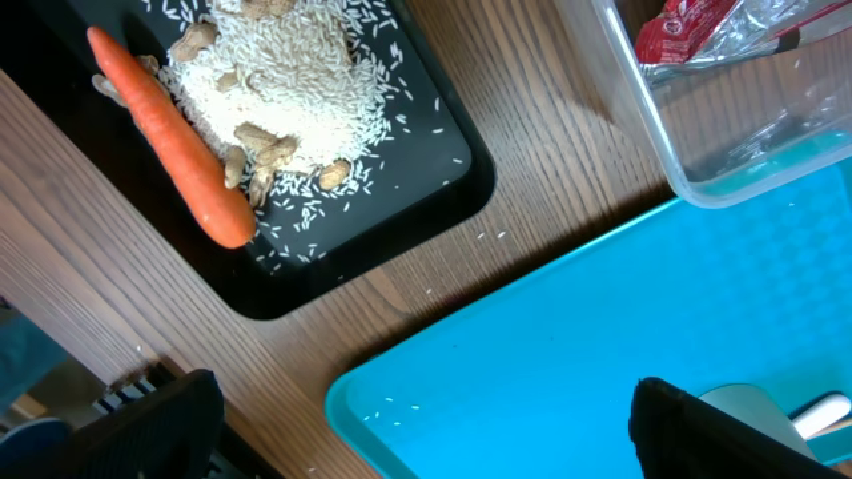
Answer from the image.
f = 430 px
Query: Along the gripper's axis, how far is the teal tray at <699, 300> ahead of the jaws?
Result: Approx. 0.190 m.
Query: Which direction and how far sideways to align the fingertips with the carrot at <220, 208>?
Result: Close to 0.123 m left.
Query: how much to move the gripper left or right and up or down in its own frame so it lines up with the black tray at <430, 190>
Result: You'd move 0.002 m right and 0.022 m down.
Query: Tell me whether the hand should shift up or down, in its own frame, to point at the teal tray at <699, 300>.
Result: Move down.
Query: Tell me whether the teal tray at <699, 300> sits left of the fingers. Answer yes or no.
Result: No.
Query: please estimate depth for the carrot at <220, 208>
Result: About 0.256 m from the camera.
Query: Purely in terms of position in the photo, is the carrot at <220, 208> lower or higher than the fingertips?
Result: The carrot at <220, 208> is higher in the photo.
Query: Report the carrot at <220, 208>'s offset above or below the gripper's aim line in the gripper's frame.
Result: It's 0.023 m down in the gripper's frame.
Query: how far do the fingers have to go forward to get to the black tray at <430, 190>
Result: About 0.193 m.
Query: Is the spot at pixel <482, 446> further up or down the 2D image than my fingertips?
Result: The spot at pixel <482, 446> is further down in the 2D image.
